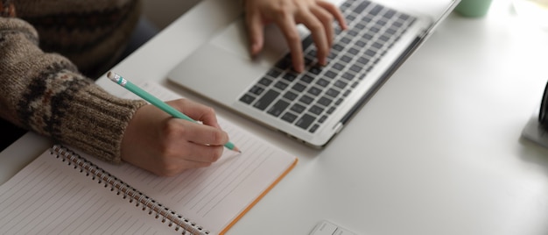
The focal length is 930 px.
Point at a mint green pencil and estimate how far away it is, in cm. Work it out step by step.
Pixel: (156, 101)
Endpoints: (108, 73), (240, 152)
Size in pixels = sqrt((240 - 108)**2 + (152 - 73)**2) = 154 px
Physical size ~ 16.5 cm
Depth = focal length * physical size / size in pixels = 930 * 16.5 / 154 = 99.6 cm
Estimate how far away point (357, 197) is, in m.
1.015
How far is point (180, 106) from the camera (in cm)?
105.7
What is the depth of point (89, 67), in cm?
141.3
